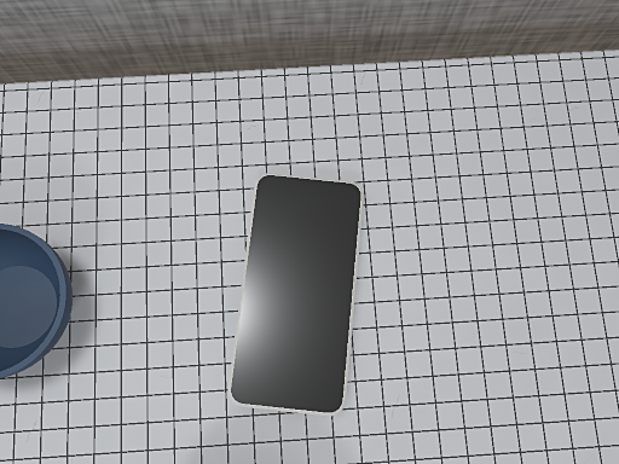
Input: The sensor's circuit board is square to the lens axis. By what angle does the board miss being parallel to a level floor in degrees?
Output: 13°
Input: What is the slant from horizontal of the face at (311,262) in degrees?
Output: 0°
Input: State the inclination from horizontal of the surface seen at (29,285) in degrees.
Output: 0°
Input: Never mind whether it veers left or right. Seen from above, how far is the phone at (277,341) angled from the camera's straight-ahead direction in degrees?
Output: 3°
